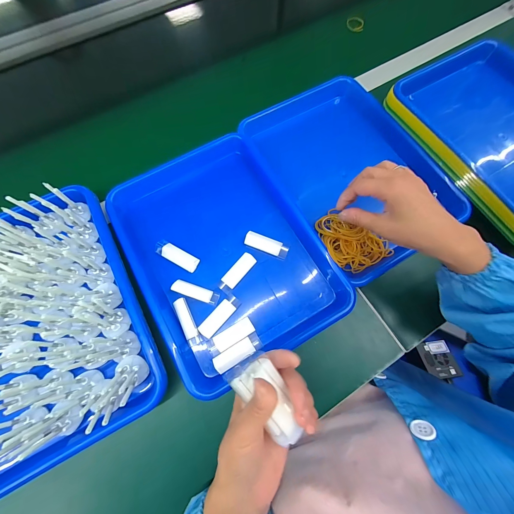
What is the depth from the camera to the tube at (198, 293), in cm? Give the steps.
Edge pixels: (172, 284), (218, 300)
True size across the view ≈ 6.9 cm
Size in the image = √((218 − 172)² + (300 − 284)²) = 49 px
Focal length ≈ 230 px
Depth = focal length × true size / size in the image = 230 × 6.9 / 49 = 32.4 cm
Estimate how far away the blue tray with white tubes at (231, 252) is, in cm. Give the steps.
Edge pixels: (172, 160), (293, 348)
True size across the view ≈ 33.2 cm
Size in the image = √((293 − 172)² + (348 − 160)²) = 224 px
Depth = focal length × true size / size in the image = 230 × 33.2 / 224 = 34.1 cm
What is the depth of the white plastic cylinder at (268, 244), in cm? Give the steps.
Edge pixels: (245, 237), (287, 253)
True size across the view ≈ 6.8 cm
Size in the image = √((287 − 245)² + (253 − 237)²) = 45 px
Depth = focal length × true size / size in the image = 230 × 6.8 / 45 = 34.8 cm
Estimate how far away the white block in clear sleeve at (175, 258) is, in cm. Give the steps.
Edge pixels: (157, 244), (197, 267)
True size across the view ≈ 6.8 cm
Size in the image = √((197 − 157)² + (267 − 244)²) = 46 px
Depth = focal length × true size / size in the image = 230 × 6.8 / 46 = 34.0 cm
